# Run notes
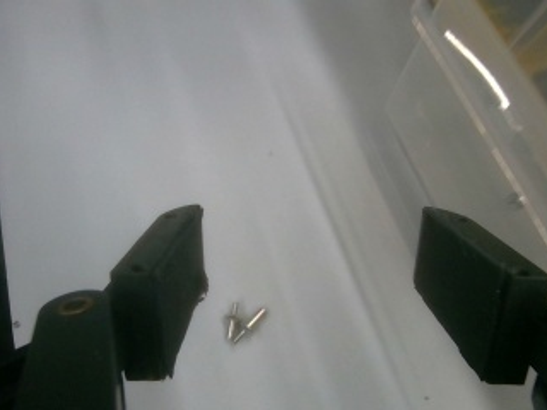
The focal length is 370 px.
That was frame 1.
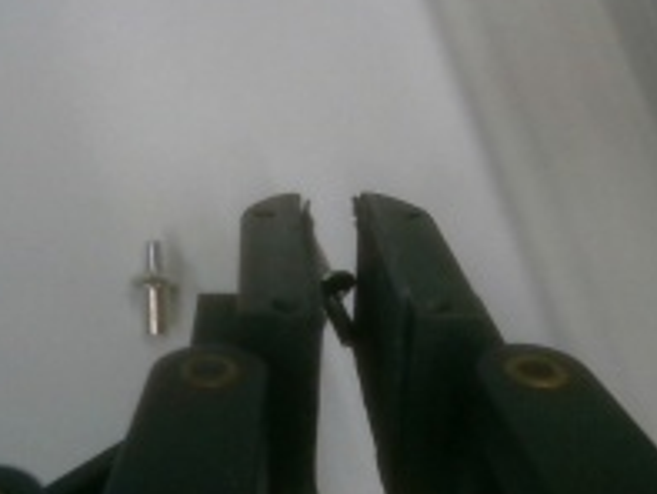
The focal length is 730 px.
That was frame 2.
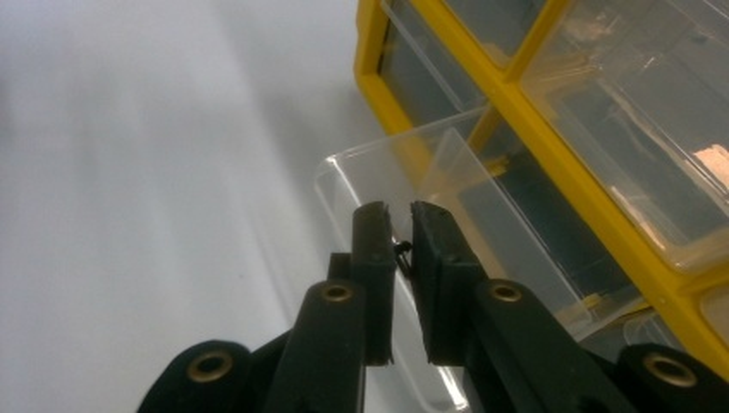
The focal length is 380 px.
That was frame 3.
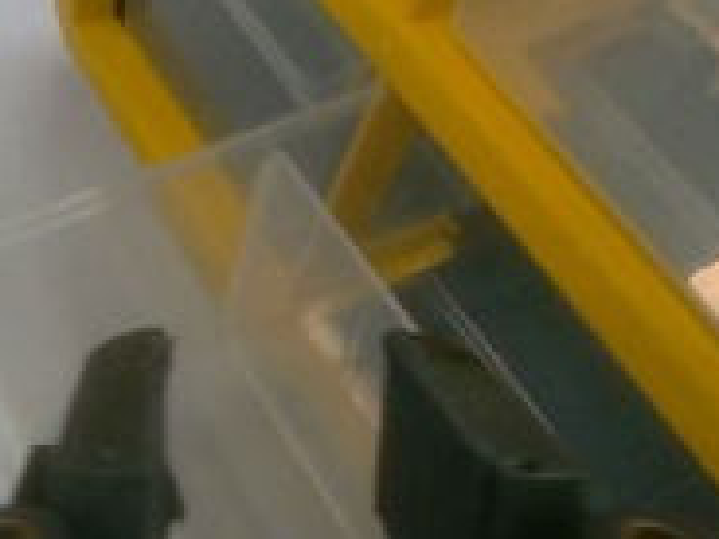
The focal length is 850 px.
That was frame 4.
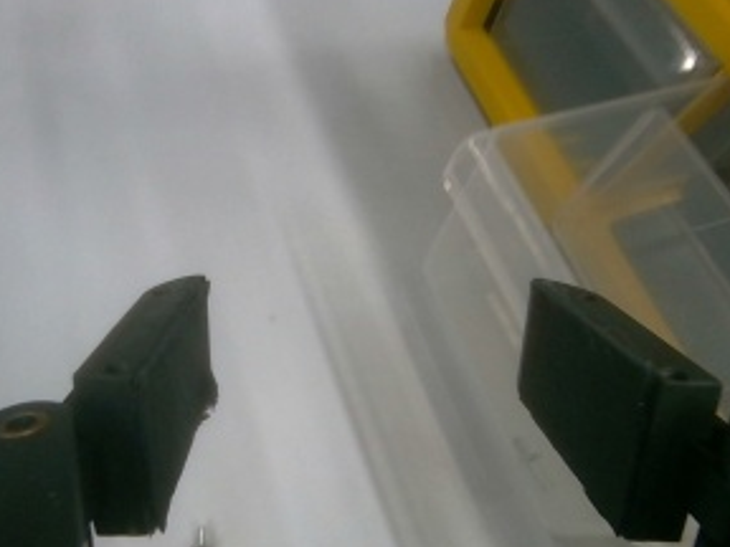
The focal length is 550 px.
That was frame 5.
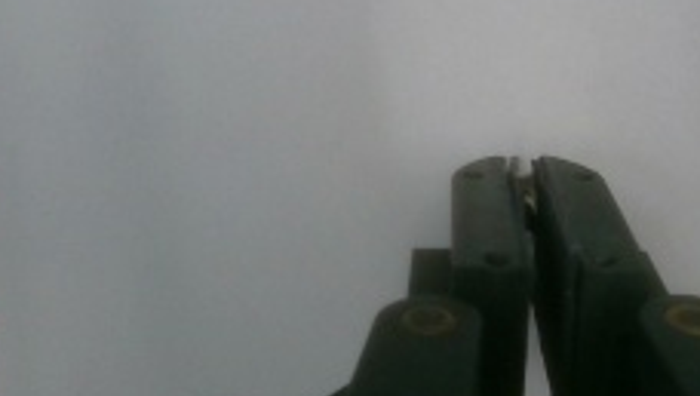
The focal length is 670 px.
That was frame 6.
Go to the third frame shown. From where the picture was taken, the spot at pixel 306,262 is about 25.5 cm away.
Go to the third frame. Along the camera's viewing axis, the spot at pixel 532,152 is 18.6 cm out.
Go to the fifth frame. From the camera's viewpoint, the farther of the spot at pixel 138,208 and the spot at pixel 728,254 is the spot at pixel 138,208.
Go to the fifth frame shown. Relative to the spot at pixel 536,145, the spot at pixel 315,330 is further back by 5.7 cm.
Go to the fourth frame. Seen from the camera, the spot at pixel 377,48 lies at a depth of 17.3 cm.
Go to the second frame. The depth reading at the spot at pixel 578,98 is 14.7 cm.
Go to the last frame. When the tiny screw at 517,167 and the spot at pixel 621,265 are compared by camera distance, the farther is the tiny screw at 517,167.
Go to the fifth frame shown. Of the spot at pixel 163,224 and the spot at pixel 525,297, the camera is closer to the spot at pixel 525,297.
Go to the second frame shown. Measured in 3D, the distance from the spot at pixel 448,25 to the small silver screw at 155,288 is 7.8 cm.
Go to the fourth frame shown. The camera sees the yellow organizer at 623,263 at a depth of 14.7 cm.
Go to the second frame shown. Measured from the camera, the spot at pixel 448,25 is 14.6 cm away.
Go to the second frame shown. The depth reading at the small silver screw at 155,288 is 13.5 cm.
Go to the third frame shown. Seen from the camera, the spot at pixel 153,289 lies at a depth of 23.1 cm.
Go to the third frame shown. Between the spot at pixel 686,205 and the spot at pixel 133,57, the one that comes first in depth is the spot at pixel 686,205.
